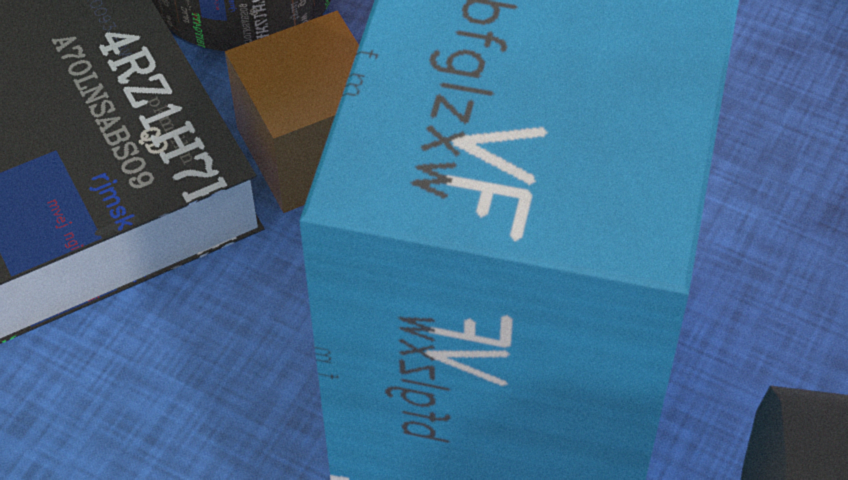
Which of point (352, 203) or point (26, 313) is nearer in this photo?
point (352, 203)

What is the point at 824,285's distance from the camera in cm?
56.2

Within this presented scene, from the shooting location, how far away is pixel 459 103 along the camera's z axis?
0.25m

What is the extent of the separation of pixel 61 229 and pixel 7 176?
0.099 feet

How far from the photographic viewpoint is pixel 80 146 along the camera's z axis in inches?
21.97

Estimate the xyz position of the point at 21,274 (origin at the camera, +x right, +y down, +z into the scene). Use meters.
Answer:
(-0.130, 0.011, 0.529)

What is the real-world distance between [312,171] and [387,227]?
338 mm

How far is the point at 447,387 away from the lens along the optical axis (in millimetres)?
265

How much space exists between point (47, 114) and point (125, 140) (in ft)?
0.10

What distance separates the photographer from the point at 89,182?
1.802 ft

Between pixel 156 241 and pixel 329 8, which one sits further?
pixel 329 8

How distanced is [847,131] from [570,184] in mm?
387

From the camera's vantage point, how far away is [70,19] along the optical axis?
1.939ft

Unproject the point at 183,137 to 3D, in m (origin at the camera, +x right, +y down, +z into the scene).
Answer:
(-0.082, -0.035, 0.560)

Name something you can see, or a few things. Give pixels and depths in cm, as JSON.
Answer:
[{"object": "cube", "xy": [291, 100], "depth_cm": 55.5}]

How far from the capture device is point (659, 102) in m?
0.25

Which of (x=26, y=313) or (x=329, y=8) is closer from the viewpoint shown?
(x=26, y=313)

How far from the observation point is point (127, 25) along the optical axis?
0.59 m
